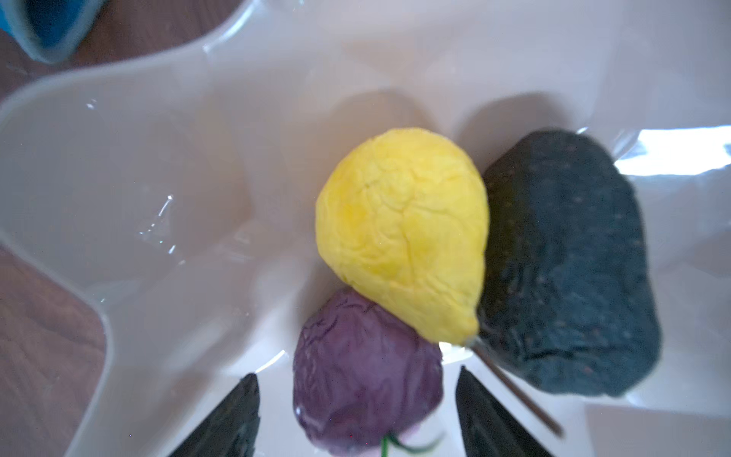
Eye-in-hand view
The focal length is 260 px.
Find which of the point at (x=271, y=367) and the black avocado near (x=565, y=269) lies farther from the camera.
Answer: The point at (x=271, y=367) is further away.
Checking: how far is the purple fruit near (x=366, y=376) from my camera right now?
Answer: Around 8.1 cm.
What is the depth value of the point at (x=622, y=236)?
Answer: Roughly 7.2 cm.
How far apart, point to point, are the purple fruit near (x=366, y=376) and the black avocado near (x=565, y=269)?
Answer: It's about 6.5 cm.
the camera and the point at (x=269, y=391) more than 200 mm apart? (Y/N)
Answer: N.
